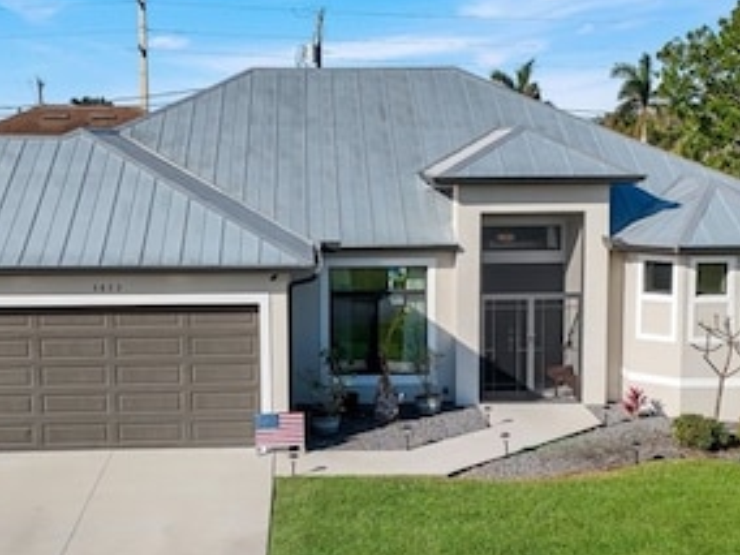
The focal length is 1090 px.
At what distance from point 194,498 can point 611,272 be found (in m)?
8.22

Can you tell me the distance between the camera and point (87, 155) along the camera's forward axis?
1773cm

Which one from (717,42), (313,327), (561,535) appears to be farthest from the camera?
(717,42)

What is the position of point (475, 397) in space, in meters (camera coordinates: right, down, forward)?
(1.77, 2.02, 18.38)

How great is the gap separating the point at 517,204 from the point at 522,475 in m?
5.02

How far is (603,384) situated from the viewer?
18.3 m

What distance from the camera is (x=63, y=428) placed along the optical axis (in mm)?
15782

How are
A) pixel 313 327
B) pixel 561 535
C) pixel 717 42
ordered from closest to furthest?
pixel 561 535 → pixel 313 327 → pixel 717 42

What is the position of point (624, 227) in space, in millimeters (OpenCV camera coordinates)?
(4202, -814, 18228)

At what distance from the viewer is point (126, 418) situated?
1583cm

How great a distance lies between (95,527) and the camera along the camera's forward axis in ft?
41.8

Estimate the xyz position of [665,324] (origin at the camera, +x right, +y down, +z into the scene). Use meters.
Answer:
(4.71, 0.75, 17.53)

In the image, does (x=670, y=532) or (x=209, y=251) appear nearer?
(x=670, y=532)

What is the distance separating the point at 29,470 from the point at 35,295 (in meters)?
2.46

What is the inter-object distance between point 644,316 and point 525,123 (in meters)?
5.03

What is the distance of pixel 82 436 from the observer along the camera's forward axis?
51.8 feet

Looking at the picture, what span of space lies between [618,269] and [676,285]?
120 cm

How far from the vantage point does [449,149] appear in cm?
2031

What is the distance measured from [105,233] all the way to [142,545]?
541 centimetres

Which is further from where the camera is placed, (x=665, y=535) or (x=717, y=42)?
(x=717, y=42)

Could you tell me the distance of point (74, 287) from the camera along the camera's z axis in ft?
50.7

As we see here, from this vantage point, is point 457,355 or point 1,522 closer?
point 1,522

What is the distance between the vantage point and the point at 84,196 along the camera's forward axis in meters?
16.7
